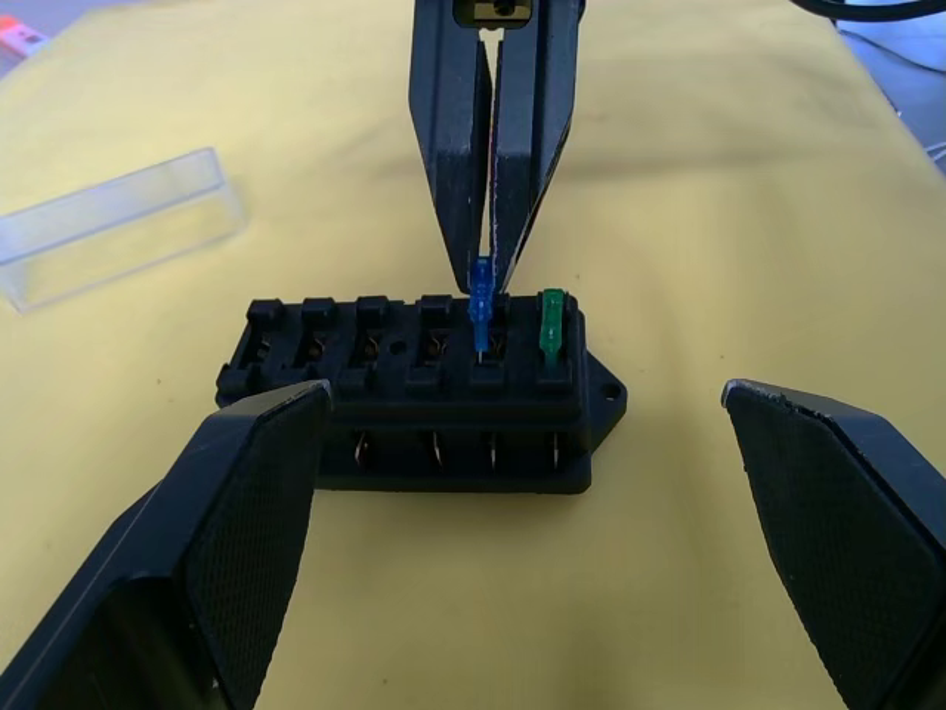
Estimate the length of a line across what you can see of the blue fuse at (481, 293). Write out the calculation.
Real size: about 2.3 cm
Endpoints: (478, 355), (484, 256)
Size in pixels = sqrt((484 - 478)^2 + (355 - 256)^2) = 99 px
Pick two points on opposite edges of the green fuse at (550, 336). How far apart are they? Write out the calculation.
Real size: about 1.8 cm
Endpoints: (550, 364), (552, 289)
Size in pixels = sqrt((552 - 550)^2 + (364 - 289)^2) = 75 px
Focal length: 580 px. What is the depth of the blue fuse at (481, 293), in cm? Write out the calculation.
Depth = focal length * real size / size in pixels = 580 * 2.3 / 99 = 13.5 cm
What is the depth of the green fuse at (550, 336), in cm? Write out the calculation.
Depth = focal length * real size / size in pixels = 580 * 1.8 / 75 = 13.9 cm
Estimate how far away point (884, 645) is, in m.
0.06
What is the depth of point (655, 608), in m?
0.12
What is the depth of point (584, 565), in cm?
13.0
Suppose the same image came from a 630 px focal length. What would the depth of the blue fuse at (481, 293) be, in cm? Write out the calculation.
Depth = focal length * real size / size in pixels = 630 * 2.3 / 99 = 14.6 cm
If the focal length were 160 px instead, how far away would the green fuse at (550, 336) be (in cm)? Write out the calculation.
Depth = focal length * real size / size in pixels = 160 * 1.8 / 75 = 3.8 cm
